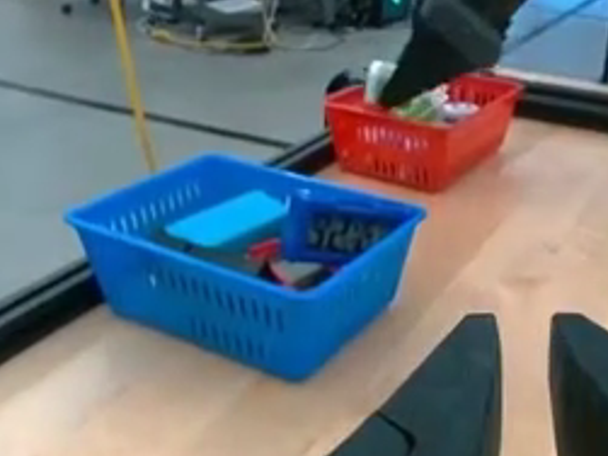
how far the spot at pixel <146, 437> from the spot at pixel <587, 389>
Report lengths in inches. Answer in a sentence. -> Measured point to point, the spot at pixel <146, 437> and the spot at pixel <587, 389> are 11.6in apart.
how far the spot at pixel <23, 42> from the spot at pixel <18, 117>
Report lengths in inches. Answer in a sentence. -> Measured point to point, the spot at pixel <23, 42> and the spot at pixel <18, 117> are 47.1in apart.
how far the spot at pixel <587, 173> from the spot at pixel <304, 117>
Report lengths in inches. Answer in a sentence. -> Measured point to point, the spot at pixel <587, 173> and the spot at pixel <304, 117> are 102.7in apart.
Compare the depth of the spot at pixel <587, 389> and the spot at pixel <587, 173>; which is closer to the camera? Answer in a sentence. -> Of the spot at pixel <587, 389> and the spot at pixel <587, 173>, the one in front from the camera's view is the spot at pixel <587, 389>.
